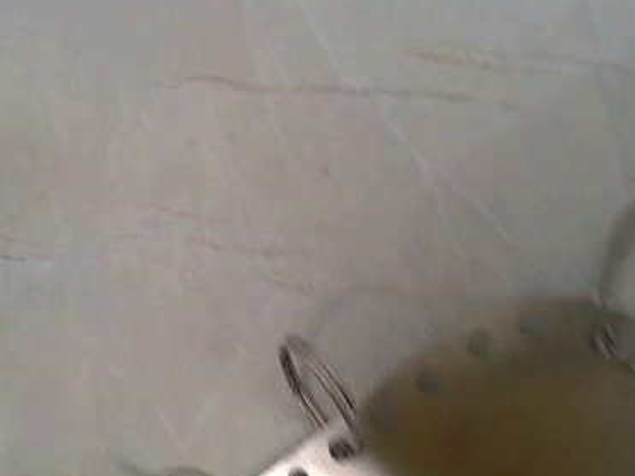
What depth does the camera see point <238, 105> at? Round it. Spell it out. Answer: thirteen centimetres
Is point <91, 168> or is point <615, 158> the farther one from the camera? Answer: point <91, 168>
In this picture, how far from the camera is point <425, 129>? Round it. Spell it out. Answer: twelve centimetres
